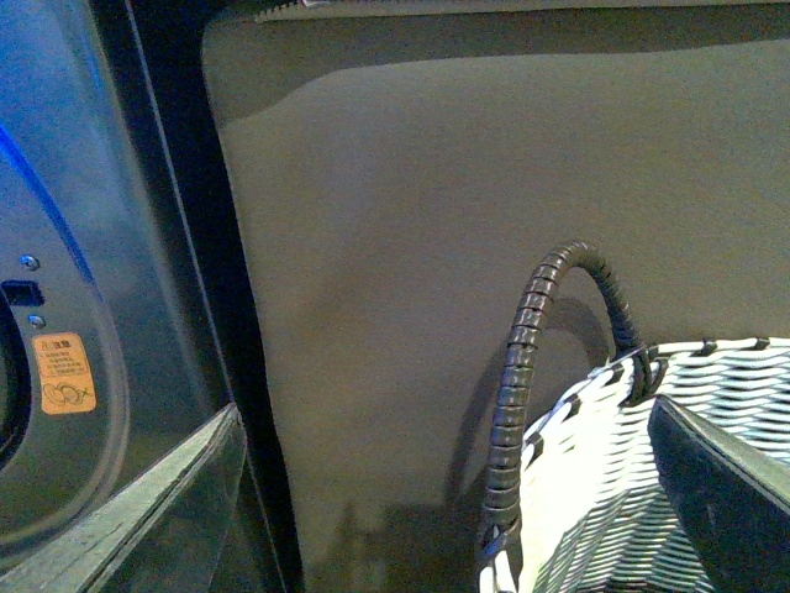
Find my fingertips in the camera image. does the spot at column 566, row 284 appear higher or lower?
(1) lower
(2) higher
(2) higher

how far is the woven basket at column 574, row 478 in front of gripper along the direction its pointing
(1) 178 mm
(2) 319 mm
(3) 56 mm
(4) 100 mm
(4) 100 mm

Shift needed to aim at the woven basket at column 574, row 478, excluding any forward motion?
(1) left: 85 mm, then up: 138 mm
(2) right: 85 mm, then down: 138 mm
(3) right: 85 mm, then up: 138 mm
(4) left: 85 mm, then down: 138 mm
(2) right: 85 mm, then down: 138 mm

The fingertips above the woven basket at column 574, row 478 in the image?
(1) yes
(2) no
(1) yes

